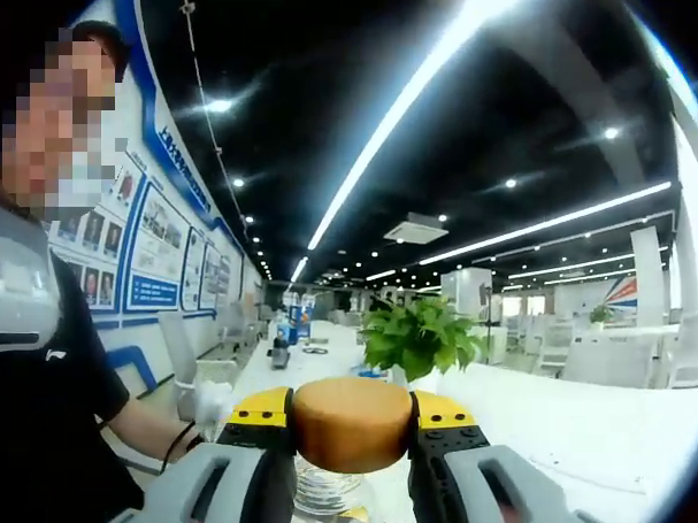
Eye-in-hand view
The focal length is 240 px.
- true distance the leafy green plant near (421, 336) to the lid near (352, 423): 1.9 feet
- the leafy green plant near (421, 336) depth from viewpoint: 1.9 feet
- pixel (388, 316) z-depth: 2.2 feet
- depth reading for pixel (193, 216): 8.9 feet
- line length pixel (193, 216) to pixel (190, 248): 1.4 feet
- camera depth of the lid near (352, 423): 0.2 feet
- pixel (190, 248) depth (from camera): 8.8 feet
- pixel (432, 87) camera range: 5.4 feet
